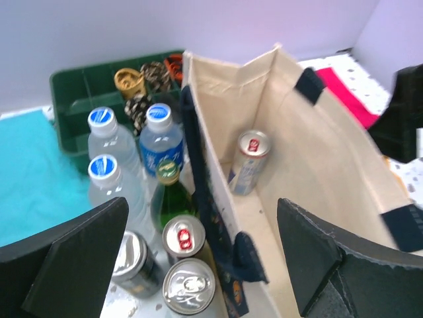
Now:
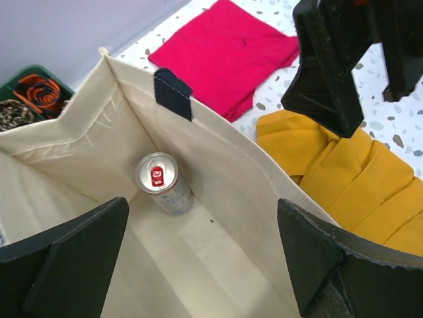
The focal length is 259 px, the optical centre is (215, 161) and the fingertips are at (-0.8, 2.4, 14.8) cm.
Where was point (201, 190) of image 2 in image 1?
[266, 181]
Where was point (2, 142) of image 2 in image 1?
[199, 66]
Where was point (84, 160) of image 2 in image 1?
[222, 106]
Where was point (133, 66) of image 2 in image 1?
[290, 61]
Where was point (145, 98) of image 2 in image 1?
[285, 84]
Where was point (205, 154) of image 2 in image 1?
[304, 137]
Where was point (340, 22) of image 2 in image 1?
out of view
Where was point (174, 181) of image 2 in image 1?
[264, 153]
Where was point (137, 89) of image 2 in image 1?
[283, 77]
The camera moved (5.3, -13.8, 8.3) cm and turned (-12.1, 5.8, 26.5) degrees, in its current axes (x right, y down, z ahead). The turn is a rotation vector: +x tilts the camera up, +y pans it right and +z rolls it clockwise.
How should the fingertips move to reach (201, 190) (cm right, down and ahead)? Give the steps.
Match in image 1: (266, 181)
Lens distortion: small
With the camera's turn undone = (266, 181) rotated by (12.1, -5.8, -26.5) degrees = (232, 109)
Disparity in y = 109 - 190 = -81 px
Pixels from centre = 109 - 161 = -52 px
Depth = (focal length * move down - pixels from centre * move ahead) / disparity = (259 * (-13.8) - (-52) * 8.3) / (-81) = (-3574.2 - (-431.6)) / (-81) = -3142.6 / (-81) = 38.8 cm
Right of the camera = (x - centre x) * depth / focal length = (201 - 215) * 38.8 / 259 = -2.1 cm
Down from the camera = (y - centre y) * depth / focal length = (190 - 161) * 38.8 / 259 = 4.3 cm
From the fingertips = (right, down, depth) - fingertips = (-2.1, 4.3, 38.8) - (-0.8, 2.4, 14.8) = (-1.3, 1.9, 24.0) cm
If I closed now, would that point be between the fingertips? no
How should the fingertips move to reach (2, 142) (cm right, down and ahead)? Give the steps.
Match in image 1: (199, 66)
Lens distortion: small
With the camera's turn undone = (199, 66) rotated by (12.1, -5.8, -26.5) degrees = (111, 23)
Disparity in y = 23 - 142 = -119 px
Pixels from centre = 23 - 161 = -138 px
Depth = (focal length * move down - pixels from centre * move ahead) / disparity = (259 * (-13.8) - (-138) * 8.3) / (-119) = (-3574.2 - (-1145.4)) / (-119) = -2428.8 / (-119) = 20.4 cm
Right of the camera: about -17.1 cm
Down from the camera: about -1.5 cm
From the fingertips = (right, down, depth) - fingertips = (-17.1, -1.5, 20.4) - (-0.8, 2.4, 14.8) = (-16.3, -3.9, 5.6) cm
If I closed now, would that point be between the fingertips? no
